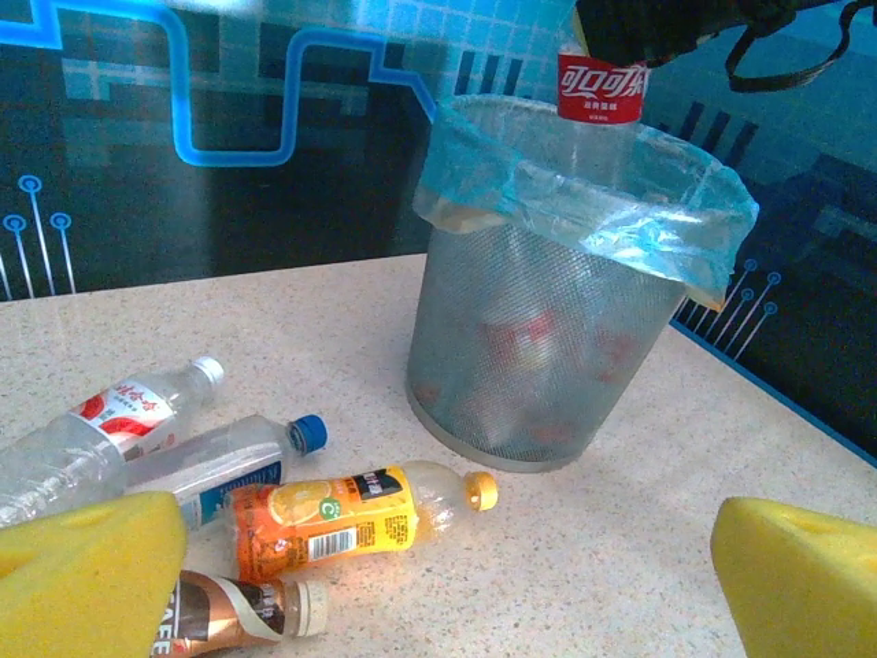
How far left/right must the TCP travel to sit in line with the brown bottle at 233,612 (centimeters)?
That's 12.4 centimeters left.

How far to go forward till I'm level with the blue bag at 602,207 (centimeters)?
Still 26.1 centimeters.

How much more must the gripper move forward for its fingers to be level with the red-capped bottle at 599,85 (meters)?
Approximately 0.339 meters.

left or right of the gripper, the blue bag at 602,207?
Confirmed: right.

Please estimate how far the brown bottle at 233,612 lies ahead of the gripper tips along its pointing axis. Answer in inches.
Still 5.2 inches.

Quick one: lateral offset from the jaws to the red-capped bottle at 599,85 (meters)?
It's 0.104 meters right.

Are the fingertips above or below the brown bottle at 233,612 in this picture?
The fingertips appear above the brown bottle at 233,612 in the picture.

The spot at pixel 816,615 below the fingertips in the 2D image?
Yes.

